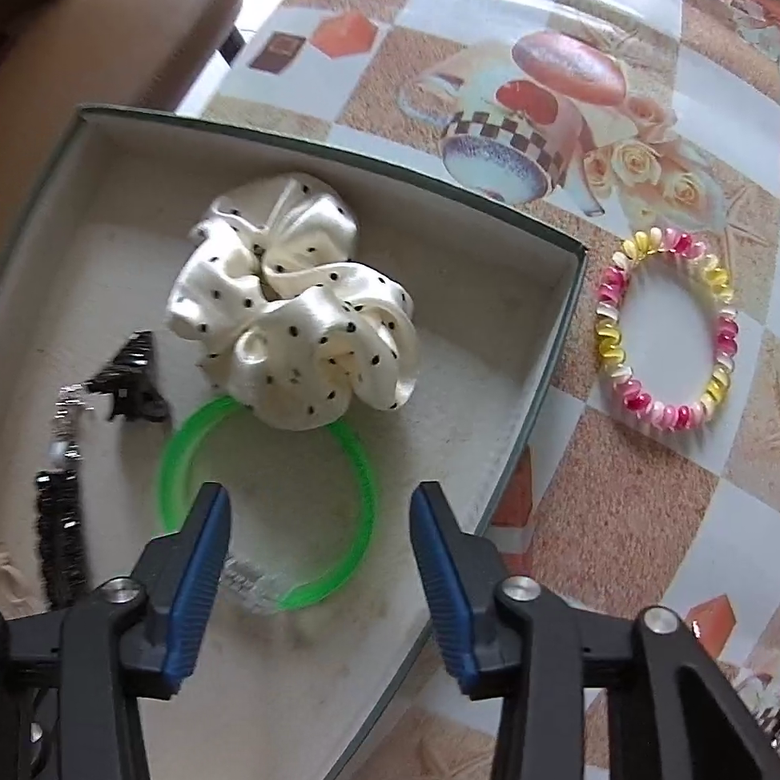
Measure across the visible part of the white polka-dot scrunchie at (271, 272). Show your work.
Physical size ≈ 5.9 cm
Edges: (206, 374), (362, 264)
Size in the image = sqrt((362 - 206)^2 + (374 - 264)^2) = 191 px
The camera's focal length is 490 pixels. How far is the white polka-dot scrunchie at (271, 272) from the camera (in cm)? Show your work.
Distance = focal length * physical size / size in the image = 490 * 5.9 / 191 = 15.1 cm
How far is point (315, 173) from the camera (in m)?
0.159
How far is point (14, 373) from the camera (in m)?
0.203
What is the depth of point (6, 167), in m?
0.400
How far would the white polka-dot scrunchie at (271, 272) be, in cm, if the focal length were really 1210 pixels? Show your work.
Distance = focal length * physical size / size in the image = 1210 * 5.9 / 191 = 37.4 cm
